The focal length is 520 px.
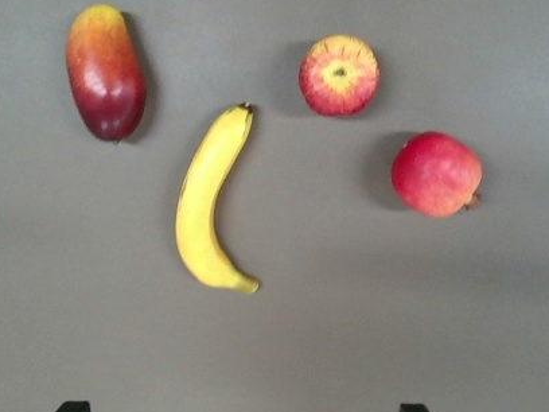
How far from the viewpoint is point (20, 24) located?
514mm

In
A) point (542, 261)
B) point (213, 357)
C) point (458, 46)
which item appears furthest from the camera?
point (213, 357)

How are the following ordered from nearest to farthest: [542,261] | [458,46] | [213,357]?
[458,46] → [542,261] → [213,357]

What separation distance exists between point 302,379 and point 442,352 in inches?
6.14

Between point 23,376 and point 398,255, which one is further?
point 23,376

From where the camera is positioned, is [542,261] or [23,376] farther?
[23,376]

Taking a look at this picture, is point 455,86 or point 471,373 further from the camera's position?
point 471,373

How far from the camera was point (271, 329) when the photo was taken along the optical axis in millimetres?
564

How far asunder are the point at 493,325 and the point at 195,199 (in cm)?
33.9

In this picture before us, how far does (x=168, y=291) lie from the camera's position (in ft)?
1.845

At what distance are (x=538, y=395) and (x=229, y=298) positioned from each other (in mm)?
358

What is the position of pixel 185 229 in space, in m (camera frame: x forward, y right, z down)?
(0.509, -0.087, 0.023)

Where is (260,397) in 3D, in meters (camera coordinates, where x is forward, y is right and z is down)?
(0.581, -0.016, 0.218)

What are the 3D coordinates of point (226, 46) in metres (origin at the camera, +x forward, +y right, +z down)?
(0.509, -0.046, -0.153)

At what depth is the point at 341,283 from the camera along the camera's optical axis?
0.549 meters

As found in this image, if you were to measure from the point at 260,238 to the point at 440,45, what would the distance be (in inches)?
10.13

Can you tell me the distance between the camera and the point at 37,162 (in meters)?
0.542

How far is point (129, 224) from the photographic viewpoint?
21.67 inches

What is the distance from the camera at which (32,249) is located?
0.561 meters

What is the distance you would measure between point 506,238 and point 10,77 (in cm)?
52.6

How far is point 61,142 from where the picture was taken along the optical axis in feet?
1.760

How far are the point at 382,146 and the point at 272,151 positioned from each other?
10.9 cm

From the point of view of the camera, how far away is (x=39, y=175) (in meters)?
0.545
